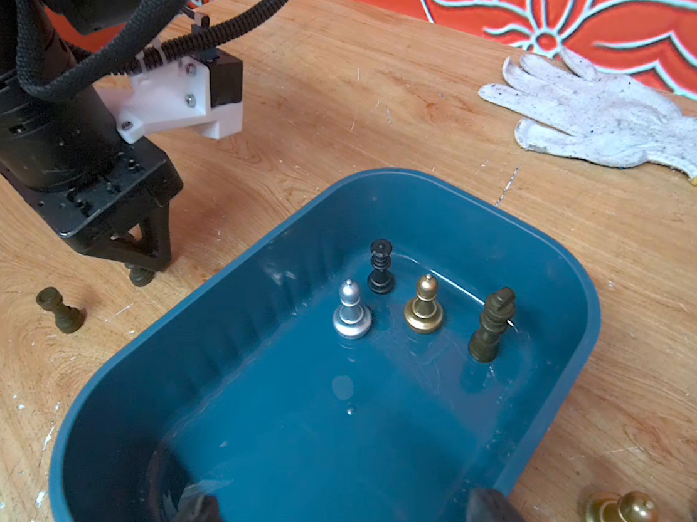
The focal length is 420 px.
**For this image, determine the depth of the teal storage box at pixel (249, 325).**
259 millimetres.

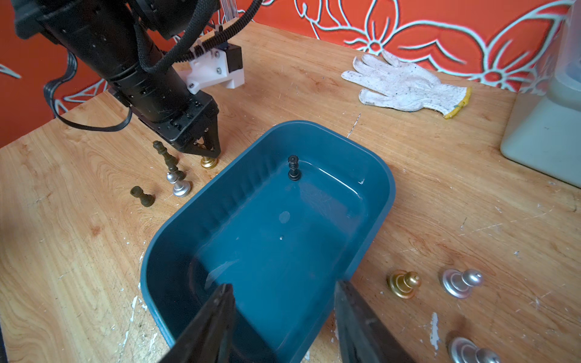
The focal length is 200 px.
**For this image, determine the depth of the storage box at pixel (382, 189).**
222 millimetres.

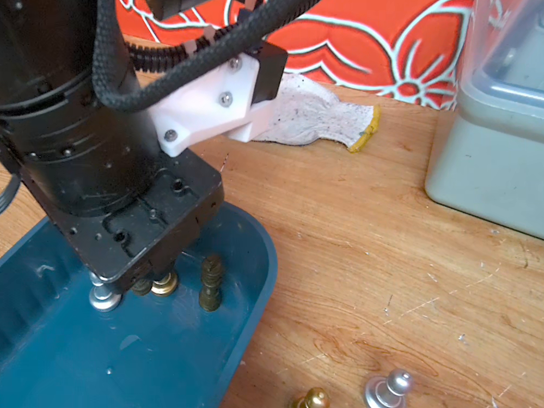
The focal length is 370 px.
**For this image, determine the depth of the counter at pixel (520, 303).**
337 millimetres.

